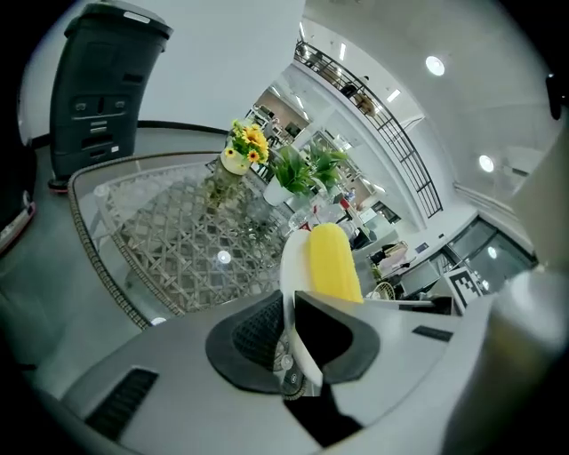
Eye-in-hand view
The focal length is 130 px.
How far back from the lens is the corn at column 332, row 262 (millimeters)?

From the lens, the corn at column 332, row 262 is about 136 millimeters away.

Give the depth of the plate at column 292, row 262 relative to the camera. I need it in millimeters.

The z-distance from the camera to the plate at column 292, row 262 is 127 millimeters.

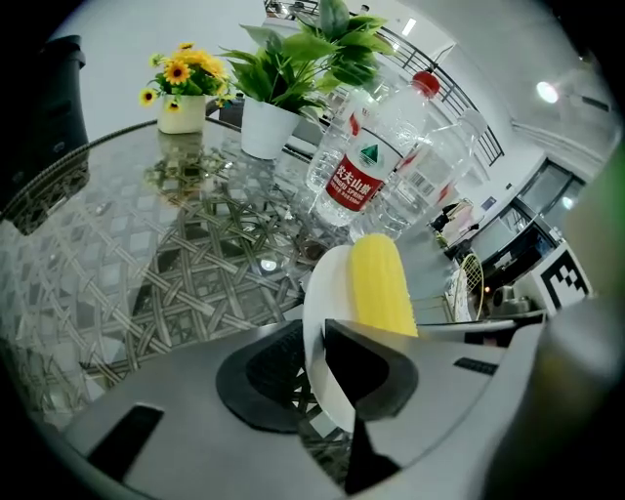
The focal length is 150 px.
How far back from the lens is the corn at column 381, row 288 (millimeters)?

From the lens, the corn at column 381, row 288 is about 127 millimeters away.

Give the depth of the plate at column 320, row 293 relative to the camera. I need it in millimeters.

The z-distance from the camera to the plate at column 320, row 293 is 119 millimeters.

